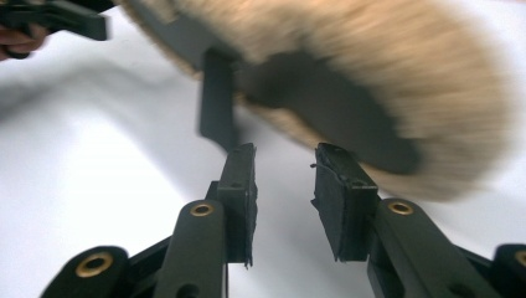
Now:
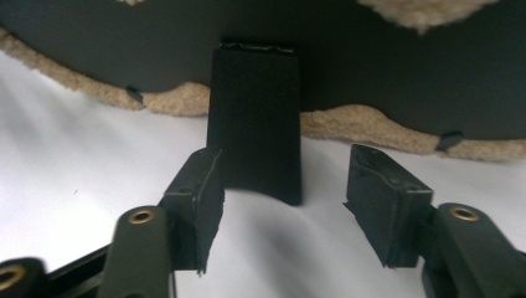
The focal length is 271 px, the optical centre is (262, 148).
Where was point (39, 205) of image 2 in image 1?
[88, 170]
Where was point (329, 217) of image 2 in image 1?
[267, 161]
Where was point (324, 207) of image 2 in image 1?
[264, 156]
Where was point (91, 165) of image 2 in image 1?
[118, 146]
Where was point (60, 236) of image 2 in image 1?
[101, 185]
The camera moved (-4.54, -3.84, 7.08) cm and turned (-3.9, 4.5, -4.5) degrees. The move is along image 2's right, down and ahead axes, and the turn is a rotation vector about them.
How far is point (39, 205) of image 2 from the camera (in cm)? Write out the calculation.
Match in image 1: (88, 170)
Lens distortion: small
With the camera's turn undone = (88, 170) rotated by (3.9, -4.5, 4.5) degrees = (56, 137)
Disparity in y = 137 - 205 = -68 px
Pixels from centre = 137 - 148 = -11 px
Depth = (focal length * move down - pixels from centre * move ahead) / disparity = (271 * (-3.84) - (-11) * 7.08) / (-68) = (-1040.64 - (-77.88)) / (-68) = -962.76 / (-68) = 14.2 cm
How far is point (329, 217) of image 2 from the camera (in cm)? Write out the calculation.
Match in image 1: (267, 161)
Lens distortion: small
With the camera's turn undone = (267, 161) rotated by (3.9, -4.5, 4.5) degrees = (245, 142)
Disparity in x = 245 - 329 = -84 px
Pixels from centre = 245 - 262 = -17 px
Depth = (focal length * move right - pixels from centre * move ahead) / disparity = (271 * (-4.54) - (-17) * 7.08) / (-84) = (-1230.34 - (-120.36)) / (-84) = -1109.98 / (-84) = 13.2 cm
